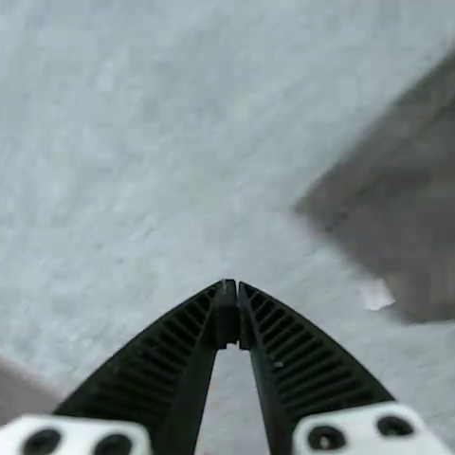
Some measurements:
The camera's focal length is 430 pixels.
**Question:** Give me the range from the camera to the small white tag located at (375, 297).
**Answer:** Depth: 23.7 cm.

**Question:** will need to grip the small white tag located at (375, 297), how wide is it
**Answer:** Best guess: 1.5 cm.

